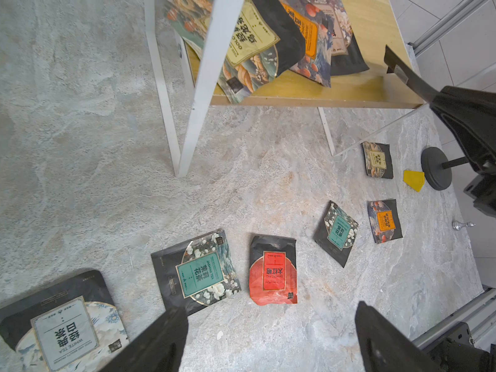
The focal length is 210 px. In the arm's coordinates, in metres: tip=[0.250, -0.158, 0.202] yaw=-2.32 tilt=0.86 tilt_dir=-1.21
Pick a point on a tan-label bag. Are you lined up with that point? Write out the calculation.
Tan-label bag: pixel (378, 161)
Spot straight below the gripper: (204, 279)
Gap right in the image: about 0.346 m
Gap up in the image: about 0.210 m
Image right, in the arm's axes = (cos(yaw), sin(yaw)) = (cos(-2.32), sin(-2.32)) = (-0.681, -0.732)
Image up, in the arm's axes = (-sin(yaw), cos(yaw)) = (0.732, -0.681)
Move = gap right * image right + gap up * image up = 0.346 * (-0.681, -0.732) + 0.210 * (0.732, -0.681) = (-0.082, -0.396) m
Target = tip + move = (0.250, -0.158) + (-0.082, -0.396) = (0.168, -0.554) m
Distance to move = sqrt((-0.082)^2 + (-0.396)^2) = 0.404 m
Lined up (within 0.02 m)? 0.404 >= 0.02, so no
